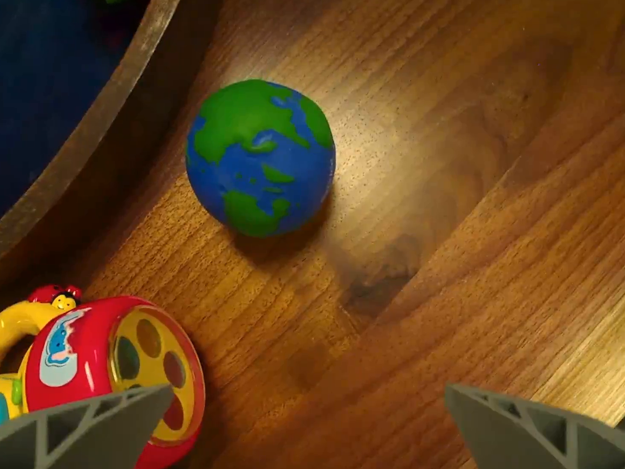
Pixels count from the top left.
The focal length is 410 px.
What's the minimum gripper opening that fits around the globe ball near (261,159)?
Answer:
~0.060 meters
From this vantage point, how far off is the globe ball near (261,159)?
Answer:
~0.149 meters
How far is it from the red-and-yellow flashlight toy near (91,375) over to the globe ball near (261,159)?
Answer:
~0.097 meters
